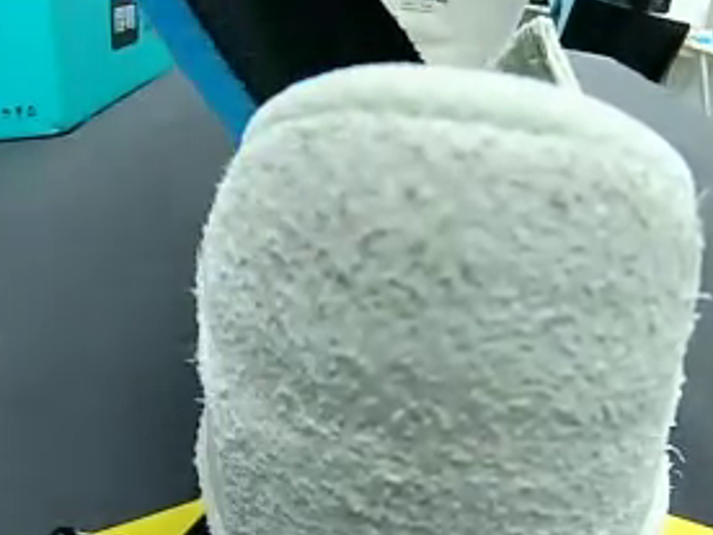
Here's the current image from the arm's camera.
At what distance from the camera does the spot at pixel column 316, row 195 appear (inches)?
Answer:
It's roughly 2.0 inches from the lens.
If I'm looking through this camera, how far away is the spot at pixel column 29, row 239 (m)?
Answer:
0.249 meters.
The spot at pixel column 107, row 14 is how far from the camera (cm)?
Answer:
Somewhere near 41.6 centimeters.
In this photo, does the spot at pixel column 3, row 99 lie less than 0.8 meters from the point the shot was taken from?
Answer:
yes
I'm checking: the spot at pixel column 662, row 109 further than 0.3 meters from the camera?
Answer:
yes
